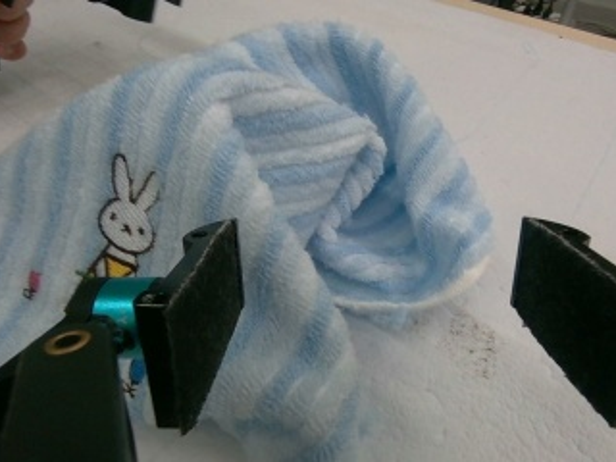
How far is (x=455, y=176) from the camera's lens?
16.4 cm

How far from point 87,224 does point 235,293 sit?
0.299 feet

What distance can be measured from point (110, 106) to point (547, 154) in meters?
0.226

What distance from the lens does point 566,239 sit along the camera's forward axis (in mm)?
82

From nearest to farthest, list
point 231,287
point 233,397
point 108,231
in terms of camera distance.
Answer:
point 231,287, point 233,397, point 108,231

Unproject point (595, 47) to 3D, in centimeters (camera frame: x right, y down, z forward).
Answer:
(23.1, -14.8, 31.9)

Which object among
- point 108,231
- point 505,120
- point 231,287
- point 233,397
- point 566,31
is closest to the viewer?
point 231,287

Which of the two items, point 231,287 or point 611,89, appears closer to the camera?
point 231,287

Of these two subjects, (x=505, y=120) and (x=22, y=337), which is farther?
(x=505, y=120)

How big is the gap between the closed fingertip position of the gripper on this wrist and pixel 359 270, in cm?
7.2

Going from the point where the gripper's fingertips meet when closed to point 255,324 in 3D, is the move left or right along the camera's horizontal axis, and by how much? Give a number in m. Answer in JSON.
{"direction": "left", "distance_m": 0.033}

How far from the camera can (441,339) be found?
6.51 inches

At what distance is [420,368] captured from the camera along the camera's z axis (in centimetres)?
15.8

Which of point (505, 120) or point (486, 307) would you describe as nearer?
point (486, 307)

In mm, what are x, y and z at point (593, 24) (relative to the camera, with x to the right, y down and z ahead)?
(1248, -905, 1735)

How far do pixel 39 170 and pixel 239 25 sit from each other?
254 mm

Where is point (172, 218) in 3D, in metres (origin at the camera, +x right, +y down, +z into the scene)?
(-0.046, -0.004, 0.146)

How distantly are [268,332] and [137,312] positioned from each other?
0.067m

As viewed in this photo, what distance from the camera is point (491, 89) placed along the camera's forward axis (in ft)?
0.930

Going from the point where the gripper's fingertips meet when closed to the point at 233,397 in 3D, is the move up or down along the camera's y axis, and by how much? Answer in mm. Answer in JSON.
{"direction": "down", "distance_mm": 45}

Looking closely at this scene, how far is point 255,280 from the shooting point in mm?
133

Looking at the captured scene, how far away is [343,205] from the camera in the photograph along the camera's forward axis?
0.599ft

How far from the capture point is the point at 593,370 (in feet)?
0.240

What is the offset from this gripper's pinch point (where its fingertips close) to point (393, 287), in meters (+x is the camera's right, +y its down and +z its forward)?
(0.021, 0.018, 0.066)

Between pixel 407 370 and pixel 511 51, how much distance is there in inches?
11.09

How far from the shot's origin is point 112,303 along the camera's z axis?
7.5 centimetres

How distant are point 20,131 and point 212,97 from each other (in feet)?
0.663
